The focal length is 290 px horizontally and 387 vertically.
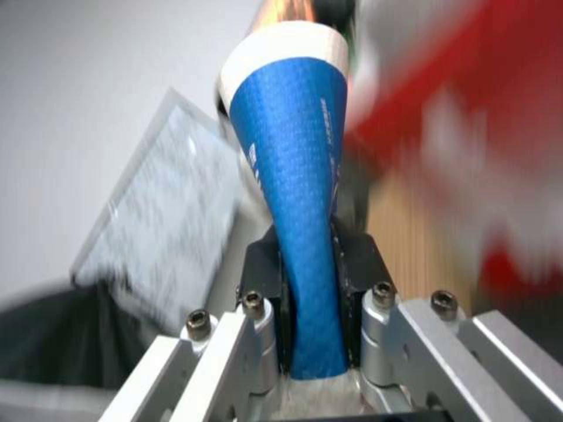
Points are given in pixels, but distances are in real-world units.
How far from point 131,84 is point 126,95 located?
0.098m

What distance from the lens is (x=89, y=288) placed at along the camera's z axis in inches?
36.59

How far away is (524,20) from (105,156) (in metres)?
2.684

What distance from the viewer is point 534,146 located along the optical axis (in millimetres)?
210

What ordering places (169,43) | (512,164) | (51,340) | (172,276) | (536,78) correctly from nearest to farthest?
(536,78) < (512,164) < (51,340) < (172,276) < (169,43)

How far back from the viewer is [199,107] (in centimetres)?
279.2

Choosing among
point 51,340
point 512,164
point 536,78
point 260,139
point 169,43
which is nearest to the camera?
point 260,139

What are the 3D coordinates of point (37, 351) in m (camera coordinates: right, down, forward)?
(-0.630, 0.267, 0.735)

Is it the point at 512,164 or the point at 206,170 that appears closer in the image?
the point at 512,164

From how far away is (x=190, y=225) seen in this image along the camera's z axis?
235.4 centimetres

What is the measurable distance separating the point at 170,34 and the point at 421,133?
3.213 metres

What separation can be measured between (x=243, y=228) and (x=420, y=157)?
2471 mm

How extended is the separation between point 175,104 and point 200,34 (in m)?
0.806

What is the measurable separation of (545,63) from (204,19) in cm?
347.8

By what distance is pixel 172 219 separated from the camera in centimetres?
229.4

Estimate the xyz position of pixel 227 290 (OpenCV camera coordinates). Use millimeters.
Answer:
(-456, 495, 2473)

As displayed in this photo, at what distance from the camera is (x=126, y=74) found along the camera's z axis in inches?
102.16

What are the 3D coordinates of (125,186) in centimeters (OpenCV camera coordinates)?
(-121.2, -16.3, 223.3)

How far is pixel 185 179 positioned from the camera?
8.032ft

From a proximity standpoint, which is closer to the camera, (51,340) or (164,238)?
(51,340)

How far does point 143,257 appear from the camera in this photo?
2.121 metres

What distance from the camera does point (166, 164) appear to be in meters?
2.409
